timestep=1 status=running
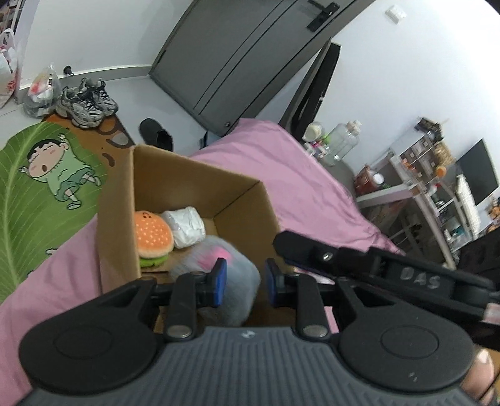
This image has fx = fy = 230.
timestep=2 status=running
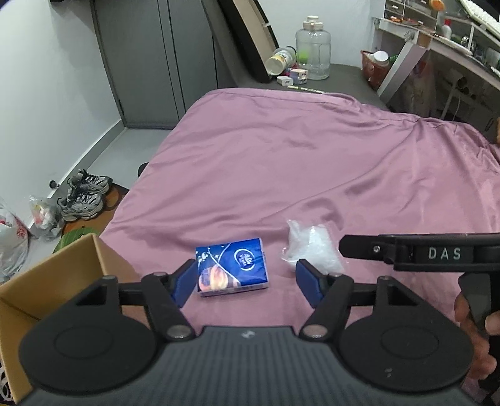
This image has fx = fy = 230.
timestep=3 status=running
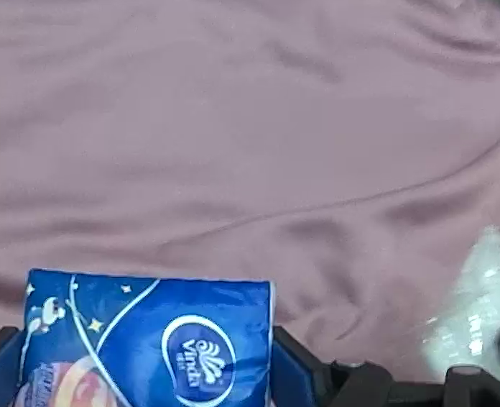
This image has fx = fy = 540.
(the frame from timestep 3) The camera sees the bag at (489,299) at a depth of 174 millimeters.
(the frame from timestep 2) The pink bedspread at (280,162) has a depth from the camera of 345 millimeters.
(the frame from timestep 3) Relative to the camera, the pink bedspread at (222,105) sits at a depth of 307 millimeters.
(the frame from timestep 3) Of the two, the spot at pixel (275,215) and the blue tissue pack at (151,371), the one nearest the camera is the blue tissue pack at (151,371).
